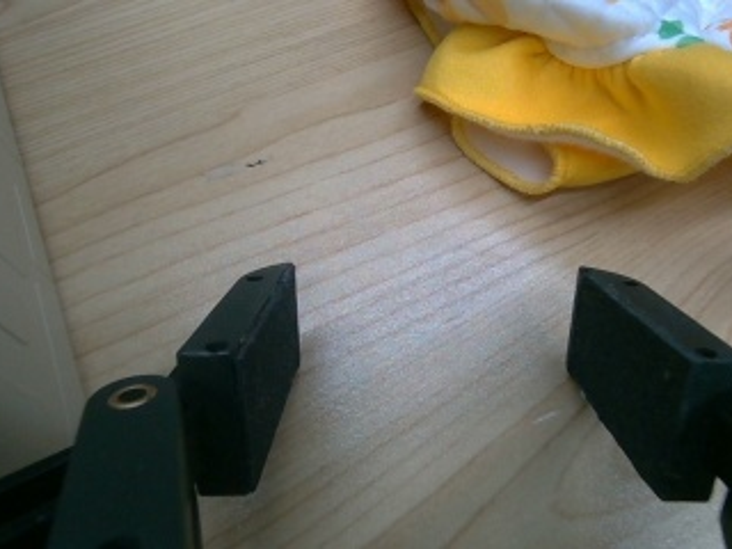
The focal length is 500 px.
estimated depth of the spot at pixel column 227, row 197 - 0.131 metres
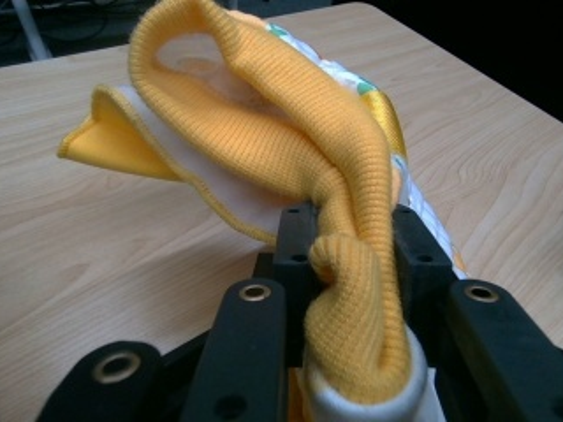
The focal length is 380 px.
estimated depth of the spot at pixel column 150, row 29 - 0.101 metres
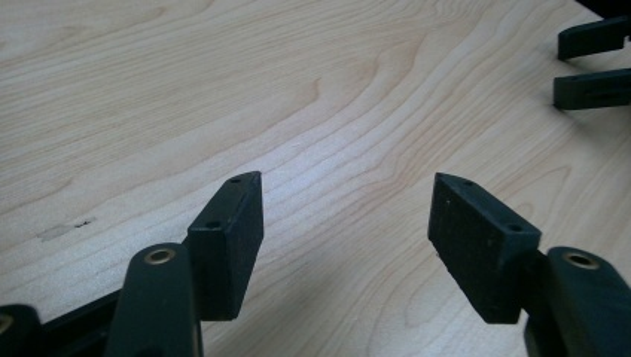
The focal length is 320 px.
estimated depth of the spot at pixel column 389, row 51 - 0.224 metres
